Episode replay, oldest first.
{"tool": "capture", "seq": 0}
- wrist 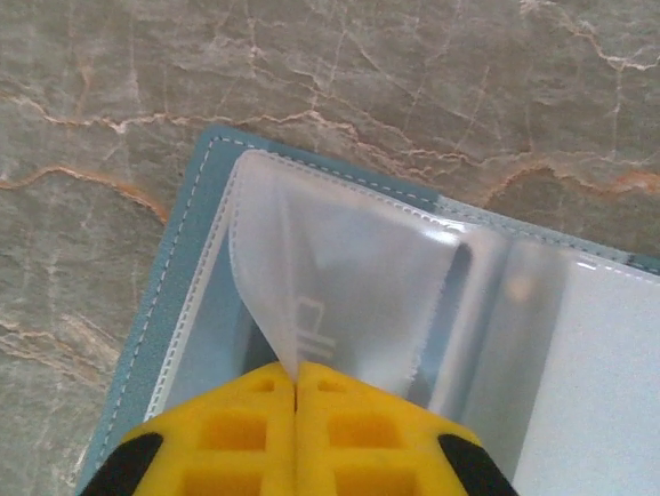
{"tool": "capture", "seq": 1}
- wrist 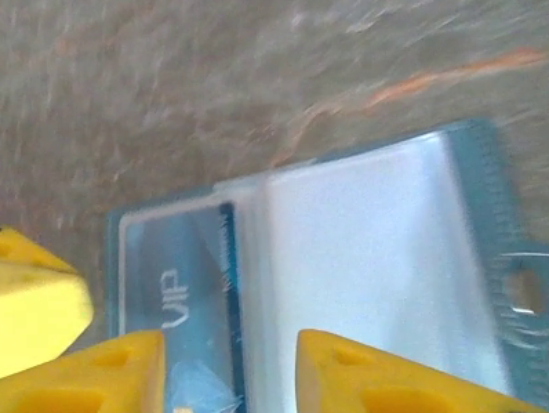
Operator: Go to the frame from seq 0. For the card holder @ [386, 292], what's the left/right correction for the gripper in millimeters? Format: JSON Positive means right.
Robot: {"right_mm": 19}
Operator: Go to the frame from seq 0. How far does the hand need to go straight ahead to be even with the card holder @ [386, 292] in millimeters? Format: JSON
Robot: {"result_mm": 15}
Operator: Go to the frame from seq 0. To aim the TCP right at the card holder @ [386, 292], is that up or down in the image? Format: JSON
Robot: {"result": "up"}
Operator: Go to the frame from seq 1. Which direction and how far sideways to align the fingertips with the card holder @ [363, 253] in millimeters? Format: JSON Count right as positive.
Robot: {"right_mm": 41}
